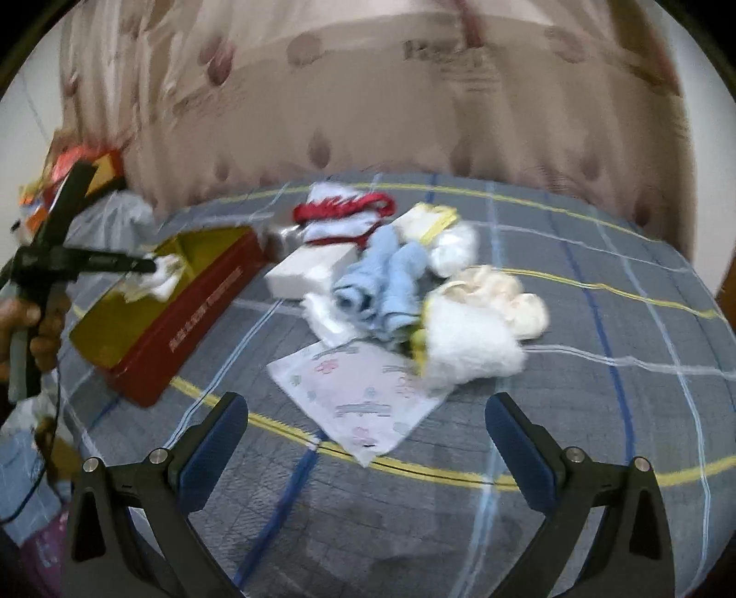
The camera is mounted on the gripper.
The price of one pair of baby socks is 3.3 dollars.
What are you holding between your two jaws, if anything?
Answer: Nothing, the jaws are open
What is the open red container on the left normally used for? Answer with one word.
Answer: Storage
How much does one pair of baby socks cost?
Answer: One pair of baby socks costs 3.3 dollars.
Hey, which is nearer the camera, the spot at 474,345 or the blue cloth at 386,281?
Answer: The spot at 474,345.
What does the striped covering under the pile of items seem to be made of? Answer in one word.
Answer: Fabric
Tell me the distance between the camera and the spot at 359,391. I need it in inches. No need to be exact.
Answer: 7 inches.
